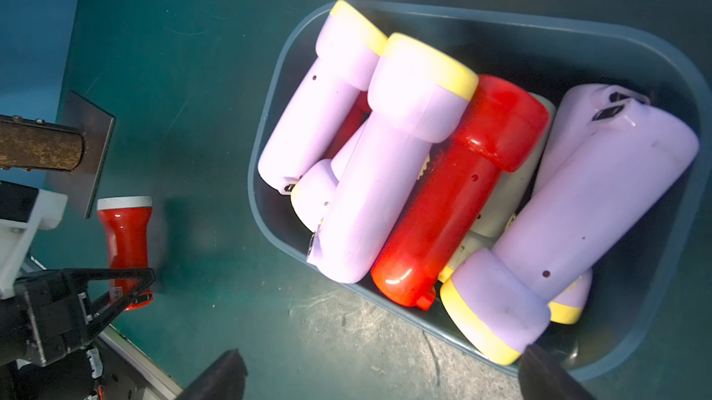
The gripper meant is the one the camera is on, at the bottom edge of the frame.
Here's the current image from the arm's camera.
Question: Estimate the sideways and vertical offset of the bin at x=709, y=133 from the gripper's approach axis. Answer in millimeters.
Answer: Right by 136 mm; up by 58 mm.

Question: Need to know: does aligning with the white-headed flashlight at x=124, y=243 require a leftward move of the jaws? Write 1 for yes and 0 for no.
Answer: 1

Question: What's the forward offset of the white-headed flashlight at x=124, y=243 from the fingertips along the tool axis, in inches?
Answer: 8.3 in.

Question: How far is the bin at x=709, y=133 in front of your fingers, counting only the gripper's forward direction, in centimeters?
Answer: 6.3 cm.

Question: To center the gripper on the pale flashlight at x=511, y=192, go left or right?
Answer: Right.

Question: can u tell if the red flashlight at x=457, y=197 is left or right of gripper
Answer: Right.

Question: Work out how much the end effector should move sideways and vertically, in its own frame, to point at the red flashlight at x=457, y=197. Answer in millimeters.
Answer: Right by 40 mm; up by 22 mm.

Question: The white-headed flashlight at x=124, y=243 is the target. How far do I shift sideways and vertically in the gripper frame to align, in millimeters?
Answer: Left by 276 mm; down by 92 mm.

